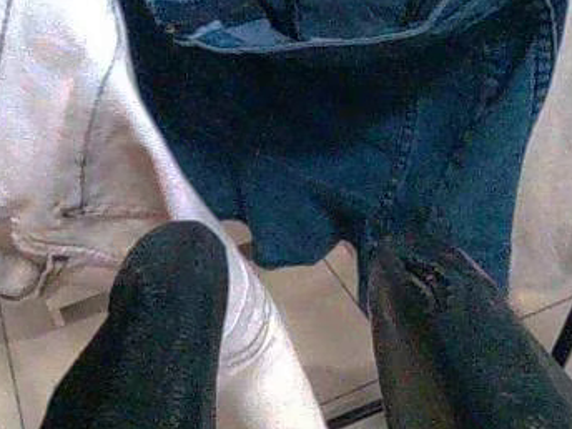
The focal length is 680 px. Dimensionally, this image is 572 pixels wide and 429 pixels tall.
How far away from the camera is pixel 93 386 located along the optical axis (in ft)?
0.216

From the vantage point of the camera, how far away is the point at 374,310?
0.097m

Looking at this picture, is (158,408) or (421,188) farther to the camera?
(421,188)

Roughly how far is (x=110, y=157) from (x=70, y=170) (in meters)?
0.019

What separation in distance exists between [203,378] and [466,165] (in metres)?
0.307

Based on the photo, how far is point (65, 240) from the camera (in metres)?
0.279

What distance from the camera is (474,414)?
0.065 metres

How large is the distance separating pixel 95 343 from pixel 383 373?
0.042 m

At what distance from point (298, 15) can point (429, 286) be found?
1.047ft

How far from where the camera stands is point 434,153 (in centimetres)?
36.0

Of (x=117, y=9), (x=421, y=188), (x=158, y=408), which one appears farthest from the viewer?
(x=421, y=188)

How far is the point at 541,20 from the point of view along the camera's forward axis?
293 mm

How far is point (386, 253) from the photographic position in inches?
3.63

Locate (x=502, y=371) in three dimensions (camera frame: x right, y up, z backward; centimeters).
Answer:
(2.1, -1.5, -6.7)

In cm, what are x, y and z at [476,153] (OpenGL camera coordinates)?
(9.5, 3.1, -35.0)

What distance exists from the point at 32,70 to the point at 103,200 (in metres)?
0.059

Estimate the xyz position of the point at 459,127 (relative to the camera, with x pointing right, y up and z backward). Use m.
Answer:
(0.087, 0.044, -0.347)

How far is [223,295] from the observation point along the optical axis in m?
0.087

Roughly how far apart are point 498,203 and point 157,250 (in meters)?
0.301

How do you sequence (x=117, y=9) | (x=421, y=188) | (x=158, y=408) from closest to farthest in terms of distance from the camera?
(x=158, y=408)
(x=117, y=9)
(x=421, y=188)

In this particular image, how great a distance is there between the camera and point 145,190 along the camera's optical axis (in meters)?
0.261

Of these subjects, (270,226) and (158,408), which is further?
(270,226)
